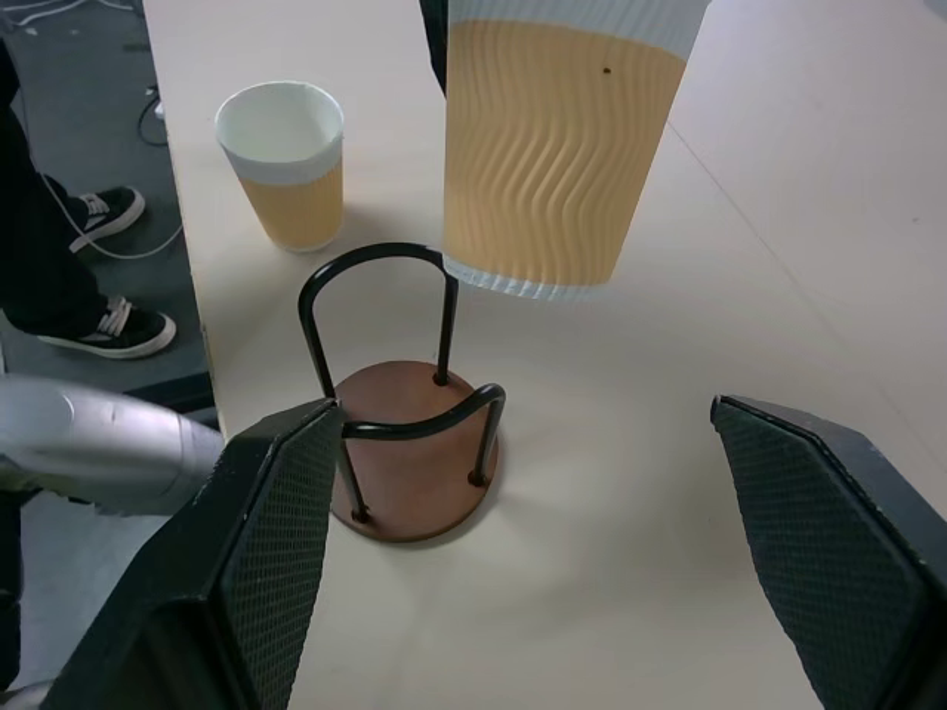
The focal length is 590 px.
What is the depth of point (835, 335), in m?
0.40
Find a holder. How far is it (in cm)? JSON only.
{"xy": [425, 465], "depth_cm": 32.1}
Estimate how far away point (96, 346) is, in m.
1.17
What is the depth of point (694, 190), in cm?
45.8
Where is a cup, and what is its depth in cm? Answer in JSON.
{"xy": [277, 126], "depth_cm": 36.1}
